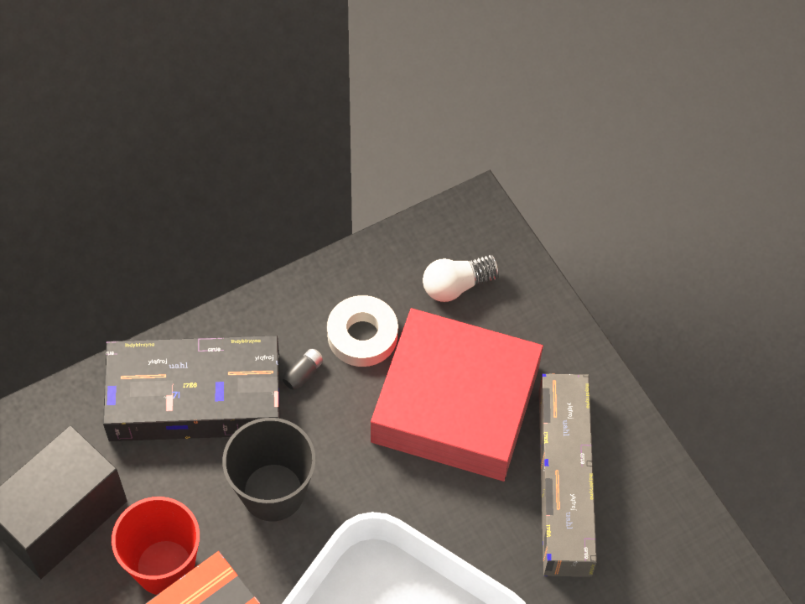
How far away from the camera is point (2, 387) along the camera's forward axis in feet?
7.47

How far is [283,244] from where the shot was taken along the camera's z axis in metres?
2.36

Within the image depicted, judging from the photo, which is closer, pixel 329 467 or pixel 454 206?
pixel 329 467

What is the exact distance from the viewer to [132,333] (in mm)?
2342

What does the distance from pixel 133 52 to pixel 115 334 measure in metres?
0.58

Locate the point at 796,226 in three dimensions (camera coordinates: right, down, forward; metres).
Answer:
(0.623, -0.120, 2.636)

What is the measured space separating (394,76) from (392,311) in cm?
118.1

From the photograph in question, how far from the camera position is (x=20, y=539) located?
1.46 meters

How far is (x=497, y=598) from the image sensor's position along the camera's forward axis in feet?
4.89

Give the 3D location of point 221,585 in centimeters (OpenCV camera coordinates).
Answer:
(-15.7, 24.6, 144.6)

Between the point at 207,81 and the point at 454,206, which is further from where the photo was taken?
the point at 207,81

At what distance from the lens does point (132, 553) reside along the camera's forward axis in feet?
4.97

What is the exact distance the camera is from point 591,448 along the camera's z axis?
5.109 feet

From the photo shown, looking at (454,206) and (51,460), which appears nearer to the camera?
(51,460)

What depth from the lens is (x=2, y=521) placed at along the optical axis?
1.47 meters

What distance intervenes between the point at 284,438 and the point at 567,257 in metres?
1.14

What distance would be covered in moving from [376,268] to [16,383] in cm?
79.5
